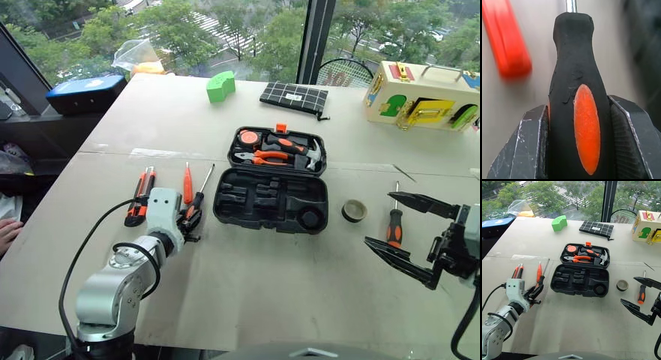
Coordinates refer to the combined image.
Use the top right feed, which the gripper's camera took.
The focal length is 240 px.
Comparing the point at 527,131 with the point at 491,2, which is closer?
the point at 527,131

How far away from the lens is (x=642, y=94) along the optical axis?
0.13 m

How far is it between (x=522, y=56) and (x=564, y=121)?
0.177ft

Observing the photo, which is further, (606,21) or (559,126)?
(606,21)

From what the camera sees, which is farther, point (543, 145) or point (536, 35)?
point (536, 35)

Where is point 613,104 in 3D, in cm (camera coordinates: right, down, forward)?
(1.5, 0.5, 8.6)

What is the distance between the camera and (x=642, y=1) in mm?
140

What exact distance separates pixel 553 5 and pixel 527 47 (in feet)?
0.14

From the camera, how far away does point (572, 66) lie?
0.304 ft

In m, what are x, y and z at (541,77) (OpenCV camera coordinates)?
(-0.016, -0.007, 0.127)

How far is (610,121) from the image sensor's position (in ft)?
0.27

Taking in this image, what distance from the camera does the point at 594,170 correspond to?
0.07 metres

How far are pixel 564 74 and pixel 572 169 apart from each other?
1.42 inches

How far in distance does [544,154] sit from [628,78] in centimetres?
8.5

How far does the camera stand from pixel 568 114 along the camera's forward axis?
0.263 feet

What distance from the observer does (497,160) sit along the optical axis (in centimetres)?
6.2

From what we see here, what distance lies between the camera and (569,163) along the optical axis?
0.07 meters
